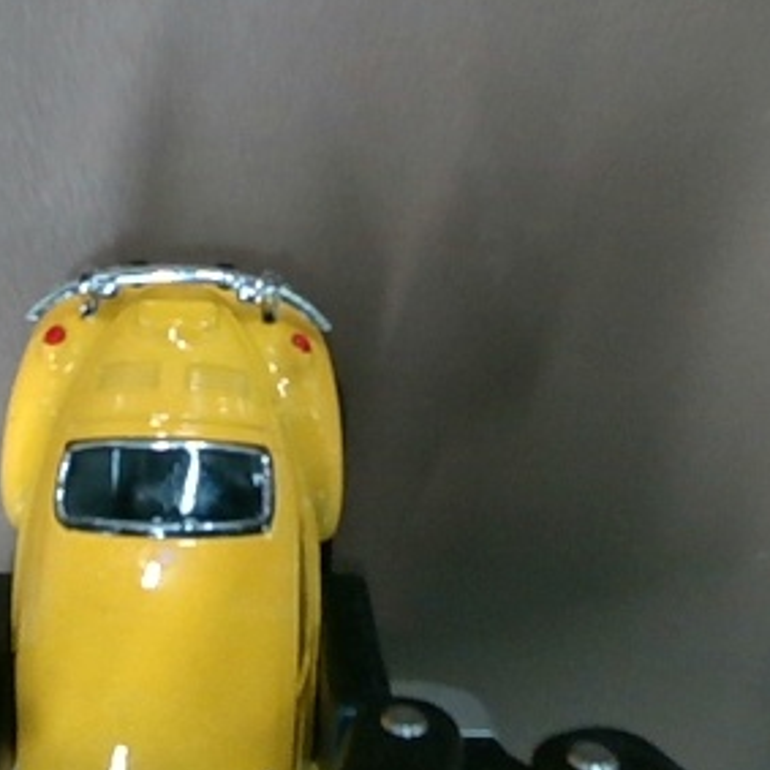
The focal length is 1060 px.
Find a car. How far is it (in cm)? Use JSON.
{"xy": [170, 461], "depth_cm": 12.8}
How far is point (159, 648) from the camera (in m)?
0.123
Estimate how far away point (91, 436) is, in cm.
13.0
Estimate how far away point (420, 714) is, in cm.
11.7
